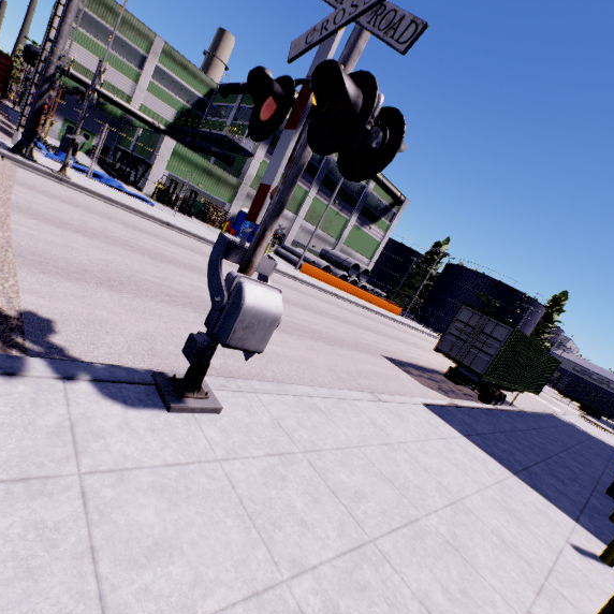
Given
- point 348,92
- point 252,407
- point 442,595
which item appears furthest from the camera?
point 252,407

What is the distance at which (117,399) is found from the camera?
3.52 m

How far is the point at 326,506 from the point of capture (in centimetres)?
361

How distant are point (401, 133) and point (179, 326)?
17.6ft

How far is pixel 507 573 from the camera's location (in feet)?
13.5

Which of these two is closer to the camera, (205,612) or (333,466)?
(205,612)

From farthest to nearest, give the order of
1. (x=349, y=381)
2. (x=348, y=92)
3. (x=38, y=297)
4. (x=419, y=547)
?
(x=349, y=381)
(x=38, y=297)
(x=419, y=547)
(x=348, y=92)

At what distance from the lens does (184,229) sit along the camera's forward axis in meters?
19.3

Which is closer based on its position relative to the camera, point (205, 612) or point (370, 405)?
point (205, 612)

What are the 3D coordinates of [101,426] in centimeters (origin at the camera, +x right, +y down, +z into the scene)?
(-189, 110, 308)

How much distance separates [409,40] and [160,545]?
433 cm

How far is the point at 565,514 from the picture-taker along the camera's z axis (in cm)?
699

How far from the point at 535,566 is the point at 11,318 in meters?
7.62

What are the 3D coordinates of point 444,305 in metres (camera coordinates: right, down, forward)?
(24.50, -0.21, 61.72)

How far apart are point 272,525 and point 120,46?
4912cm

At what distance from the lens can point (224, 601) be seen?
222cm

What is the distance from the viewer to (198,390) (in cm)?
414

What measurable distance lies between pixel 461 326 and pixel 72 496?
1459 cm

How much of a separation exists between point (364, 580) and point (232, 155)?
131ft

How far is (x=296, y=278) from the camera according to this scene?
25.9 metres

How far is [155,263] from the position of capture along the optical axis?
409 inches

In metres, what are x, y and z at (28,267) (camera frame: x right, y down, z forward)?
(-4.88, -0.68, 5.93)

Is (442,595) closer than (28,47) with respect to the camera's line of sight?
Yes
